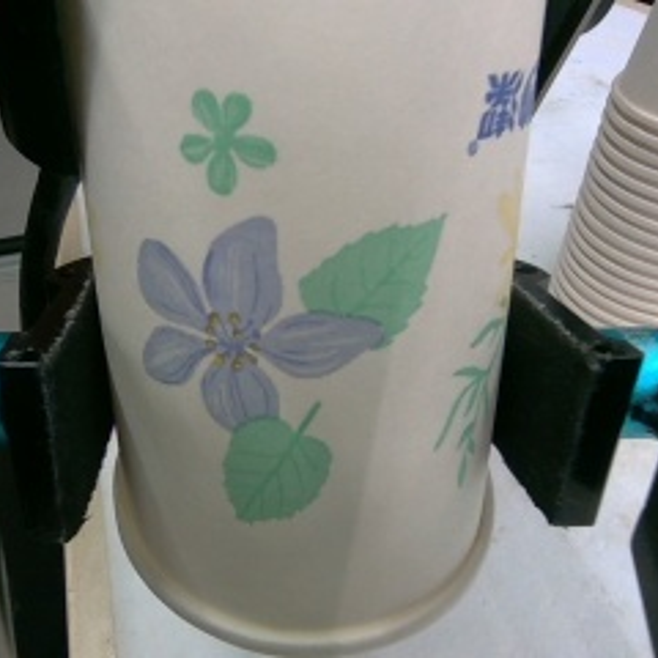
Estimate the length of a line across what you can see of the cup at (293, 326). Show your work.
Real size ≈ 5.6 cm
Edges: (102, 326), (505, 326)
Size in pixels = 505 - 102 = 403 px
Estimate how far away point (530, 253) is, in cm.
29.2
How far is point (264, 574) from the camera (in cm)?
8.6
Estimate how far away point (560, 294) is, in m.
0.25
